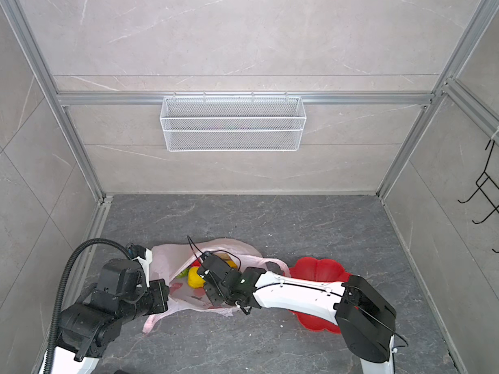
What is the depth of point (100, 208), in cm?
125.3
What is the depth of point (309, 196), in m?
1.236
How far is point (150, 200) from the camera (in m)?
1.219
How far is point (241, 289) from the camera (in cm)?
62.5
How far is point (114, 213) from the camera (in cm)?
117.2
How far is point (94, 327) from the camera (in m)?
0.445
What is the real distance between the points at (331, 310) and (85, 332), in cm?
39.2
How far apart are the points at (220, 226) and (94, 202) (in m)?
0.563
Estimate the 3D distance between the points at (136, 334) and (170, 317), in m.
0.107
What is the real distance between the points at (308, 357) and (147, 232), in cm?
68.7
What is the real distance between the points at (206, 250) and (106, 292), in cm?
33.1
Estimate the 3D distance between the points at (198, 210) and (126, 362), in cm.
58.7
